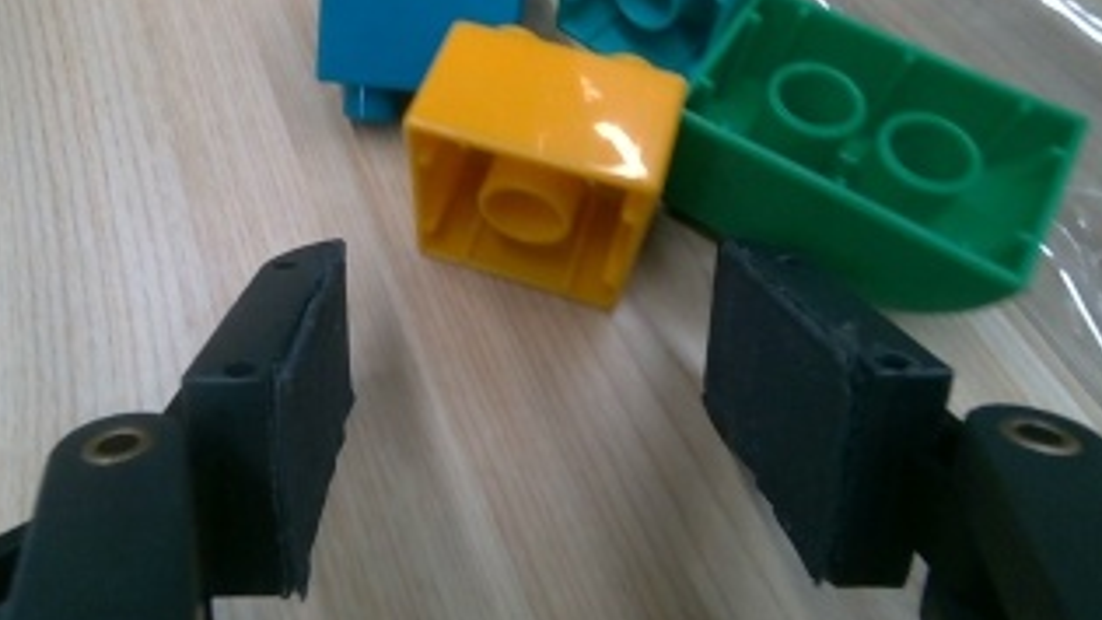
Pushing the green brick @ (883,152) over toward the orange brick @ (544,159): left or right, camera view?
=> left
If the orange brick @ (544,159) were spun around to face directly toward the green brick @ (883,152), which side of the picture would it be facing, left or right?
=> right
